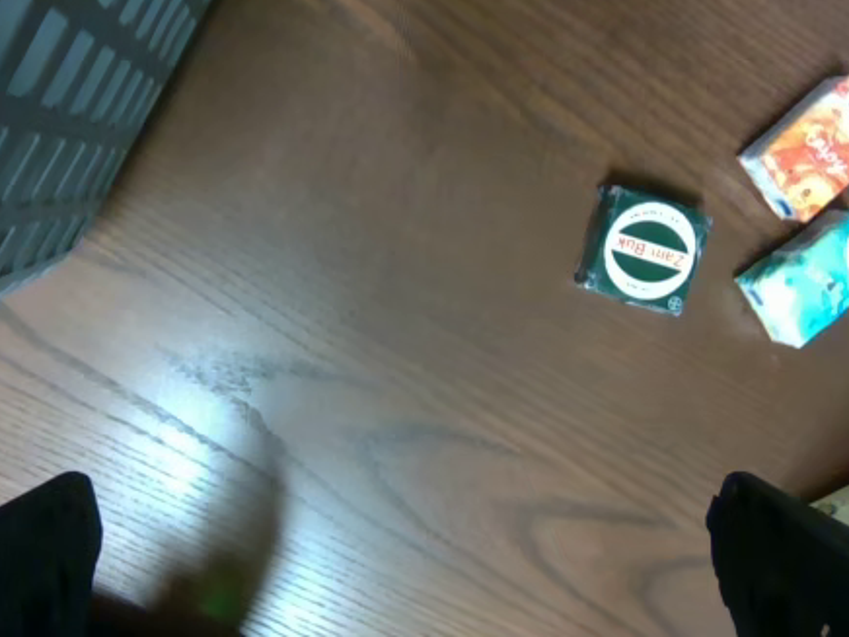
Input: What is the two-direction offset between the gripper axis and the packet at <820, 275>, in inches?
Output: It's 10 in to the right and 3 in down.
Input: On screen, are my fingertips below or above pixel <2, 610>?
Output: In the image, the fingertips are above pixel <2, 610>.
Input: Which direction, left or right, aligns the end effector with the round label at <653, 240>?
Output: Right, that's it.
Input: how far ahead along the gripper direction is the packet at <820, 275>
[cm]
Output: About 26 cm, forward only.
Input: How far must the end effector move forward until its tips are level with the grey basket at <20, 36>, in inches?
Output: Close to 4 in.
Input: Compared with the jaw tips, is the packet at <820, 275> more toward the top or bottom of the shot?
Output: The packet at <820, 275> is closer to the top edge than the jaw tips.
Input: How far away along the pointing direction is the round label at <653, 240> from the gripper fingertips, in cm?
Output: I'd say 27 cm.
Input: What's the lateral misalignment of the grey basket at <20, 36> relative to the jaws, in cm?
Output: 10 cm to the left.
